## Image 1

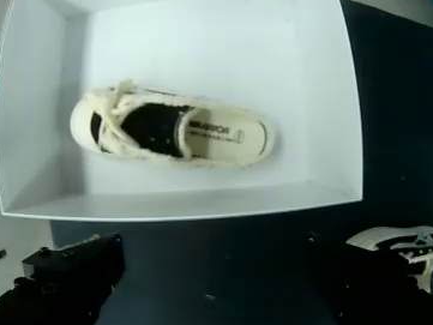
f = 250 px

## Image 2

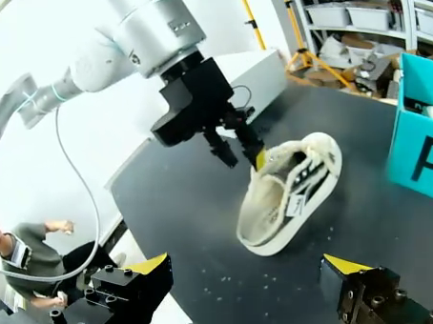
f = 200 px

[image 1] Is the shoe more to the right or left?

left

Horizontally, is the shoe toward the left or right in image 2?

right

